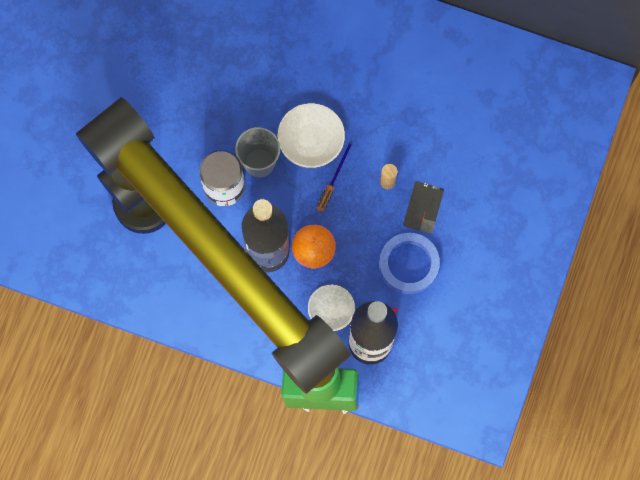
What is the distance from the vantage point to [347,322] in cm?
264.1

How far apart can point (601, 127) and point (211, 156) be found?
707 mm

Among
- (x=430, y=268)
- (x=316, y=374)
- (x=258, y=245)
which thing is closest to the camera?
(x=316, y=374)

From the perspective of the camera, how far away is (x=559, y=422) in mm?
3237

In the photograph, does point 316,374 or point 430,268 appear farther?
point 430,268

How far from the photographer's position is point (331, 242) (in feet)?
8.658

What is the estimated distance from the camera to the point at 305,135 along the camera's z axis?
273.9 centimetres

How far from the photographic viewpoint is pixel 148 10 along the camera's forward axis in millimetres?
2796

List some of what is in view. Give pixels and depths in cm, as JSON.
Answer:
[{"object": "can", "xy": [222, 177], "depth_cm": 261.0}, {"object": "cylinder", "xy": [388, 176], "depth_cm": 265.5}]

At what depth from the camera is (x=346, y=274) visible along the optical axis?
2685 millimetres

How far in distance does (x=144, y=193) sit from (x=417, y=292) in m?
0.607

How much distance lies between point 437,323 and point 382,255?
0.500 feet

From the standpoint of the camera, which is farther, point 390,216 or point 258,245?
point 390,216

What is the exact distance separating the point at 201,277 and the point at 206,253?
424 mm

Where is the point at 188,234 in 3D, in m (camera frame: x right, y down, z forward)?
(-0.195, -0.008, 2.265)

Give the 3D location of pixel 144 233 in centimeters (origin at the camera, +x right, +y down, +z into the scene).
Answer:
(-30.9, -1.1, 269.4)

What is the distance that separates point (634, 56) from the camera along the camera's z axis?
2742 mm

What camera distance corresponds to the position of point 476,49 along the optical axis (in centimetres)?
278.2
